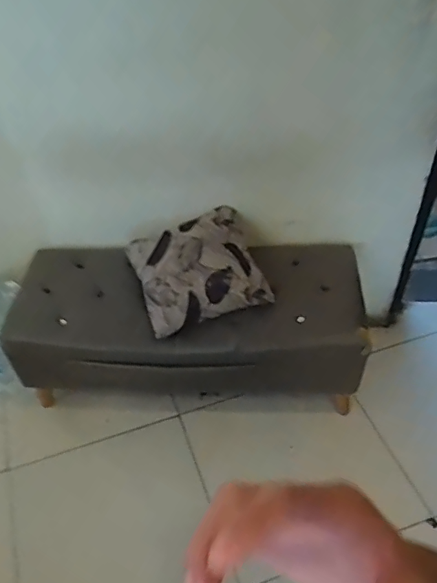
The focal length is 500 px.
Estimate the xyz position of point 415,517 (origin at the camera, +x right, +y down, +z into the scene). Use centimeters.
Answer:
(59.3, 68.1, 149.9)

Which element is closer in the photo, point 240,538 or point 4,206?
point 240,538

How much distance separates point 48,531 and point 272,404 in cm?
80.8

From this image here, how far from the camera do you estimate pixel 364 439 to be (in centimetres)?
161.3

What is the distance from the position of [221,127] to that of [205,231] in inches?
26.42

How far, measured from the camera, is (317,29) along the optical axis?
125.8cm

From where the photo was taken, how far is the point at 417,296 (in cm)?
212.5

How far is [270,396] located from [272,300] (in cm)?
37.7

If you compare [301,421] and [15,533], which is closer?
[15,533]

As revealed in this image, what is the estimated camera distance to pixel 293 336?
148.5 centimetres

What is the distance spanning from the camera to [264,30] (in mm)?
1427

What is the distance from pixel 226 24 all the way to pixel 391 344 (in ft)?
4.104

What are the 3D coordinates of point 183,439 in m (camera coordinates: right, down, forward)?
(-0.115, 0.493, 1.634)

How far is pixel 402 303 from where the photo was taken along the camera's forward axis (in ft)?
6.874

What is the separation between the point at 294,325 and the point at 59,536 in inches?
36.11

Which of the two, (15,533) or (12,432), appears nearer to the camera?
(15,533)

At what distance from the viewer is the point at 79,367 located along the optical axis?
1574mm

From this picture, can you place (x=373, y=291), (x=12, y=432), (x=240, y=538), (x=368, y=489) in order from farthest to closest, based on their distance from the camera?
1. (x=373, y=291)
2. (x=12, y=432)
3. (x=368, y=489)
4. (x=240, y=538)

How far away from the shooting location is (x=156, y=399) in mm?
1754

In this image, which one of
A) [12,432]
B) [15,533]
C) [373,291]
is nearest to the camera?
[15,533]

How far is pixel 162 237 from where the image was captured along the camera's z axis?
1.619m

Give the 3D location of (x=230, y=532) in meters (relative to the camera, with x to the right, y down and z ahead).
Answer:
(0.005, 0.092, 0.187)

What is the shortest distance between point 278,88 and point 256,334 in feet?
2.602
